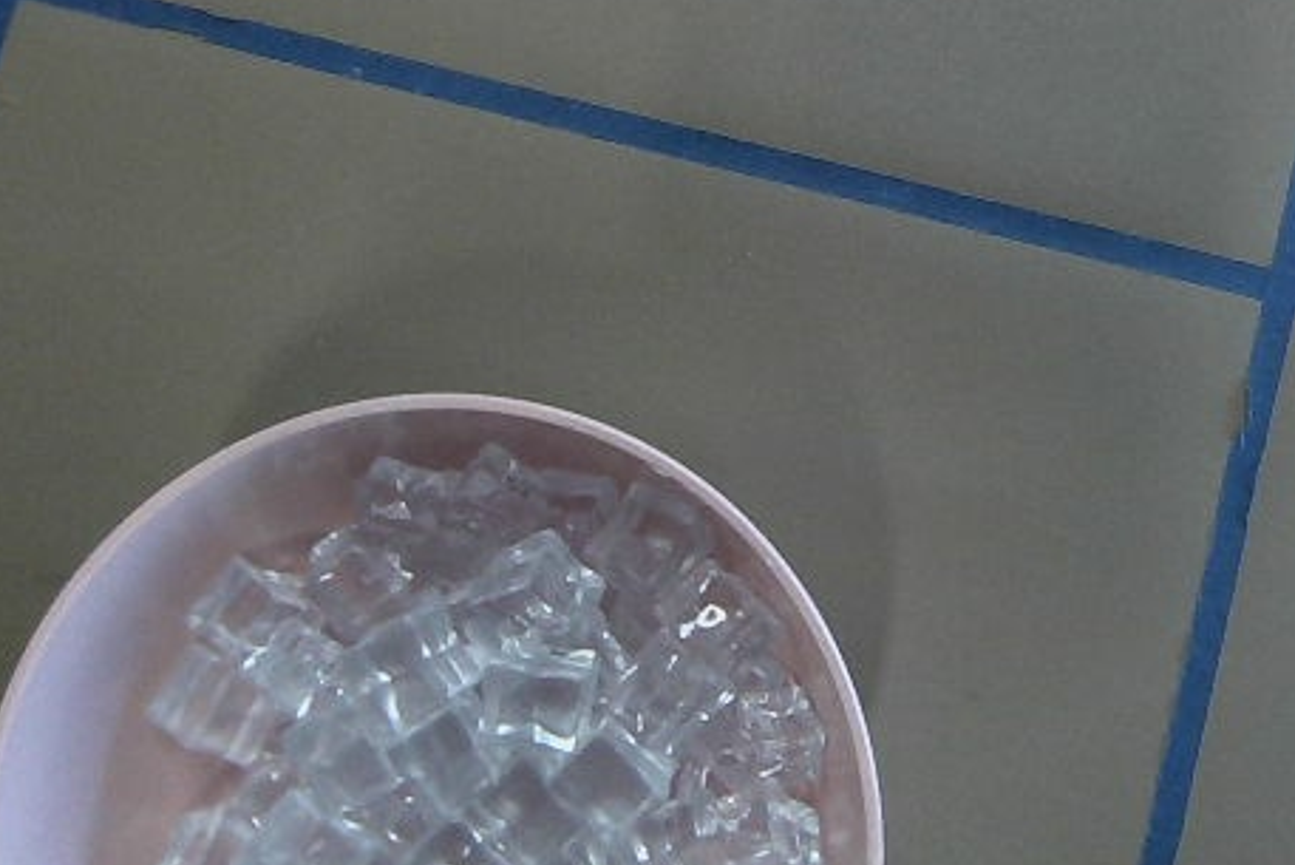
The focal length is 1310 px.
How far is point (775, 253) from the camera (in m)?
0.40
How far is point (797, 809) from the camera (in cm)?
33.4
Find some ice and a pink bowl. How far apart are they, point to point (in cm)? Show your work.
Ice: at (208, 707), depth ~ 33.7 cm
Pink bowl: at (83, 787), depth ~ 31.9 cm
Gap in the image plane ~ 2.6 cm
Depth gap = 33.7 - 31.9 = 1.8 cm
Distance = sqrt(gap in the image plane**2 + depth gap**2) = sqrt(2.6**2 + 1.8**2) = 3.2 cm
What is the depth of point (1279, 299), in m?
0.40
